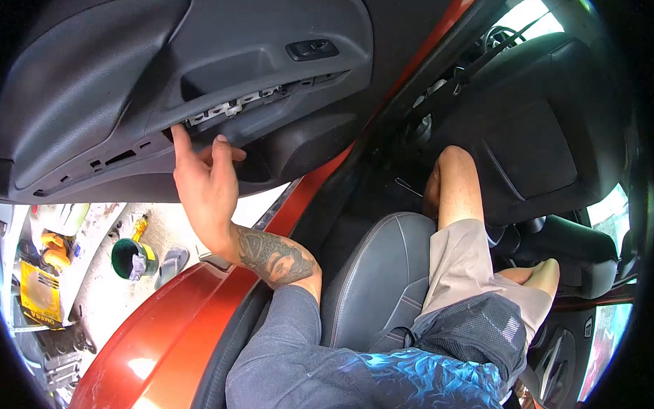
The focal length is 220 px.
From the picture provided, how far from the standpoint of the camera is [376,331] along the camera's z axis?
35.8 cm

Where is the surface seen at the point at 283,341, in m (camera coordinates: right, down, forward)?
(-0.049, 0.163, 0.217)

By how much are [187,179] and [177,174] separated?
0.051ft

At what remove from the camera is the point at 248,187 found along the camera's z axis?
46.9cm

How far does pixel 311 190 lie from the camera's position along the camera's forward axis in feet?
2.193

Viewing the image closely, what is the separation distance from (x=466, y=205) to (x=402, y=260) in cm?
18.7

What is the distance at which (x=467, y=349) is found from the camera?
0.236 metres

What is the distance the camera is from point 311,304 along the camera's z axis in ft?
0.965

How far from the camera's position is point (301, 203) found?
648mm

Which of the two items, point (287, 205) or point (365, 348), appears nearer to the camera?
point (365, 348)

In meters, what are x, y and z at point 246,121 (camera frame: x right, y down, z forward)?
(-0.101, -0.104, 0.245)

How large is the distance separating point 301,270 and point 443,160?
41.9 centimetres

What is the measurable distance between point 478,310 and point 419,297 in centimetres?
14.5

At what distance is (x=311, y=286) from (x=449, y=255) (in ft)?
0.920

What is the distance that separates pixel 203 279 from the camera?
35.3 cm

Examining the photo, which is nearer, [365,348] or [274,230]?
[365,348]

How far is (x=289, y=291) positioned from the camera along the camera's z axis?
30.2cm

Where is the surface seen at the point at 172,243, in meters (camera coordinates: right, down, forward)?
(-0.717, 0.184, 0.808)

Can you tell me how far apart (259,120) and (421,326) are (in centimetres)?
46.4

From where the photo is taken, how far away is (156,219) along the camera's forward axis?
2.609 ft
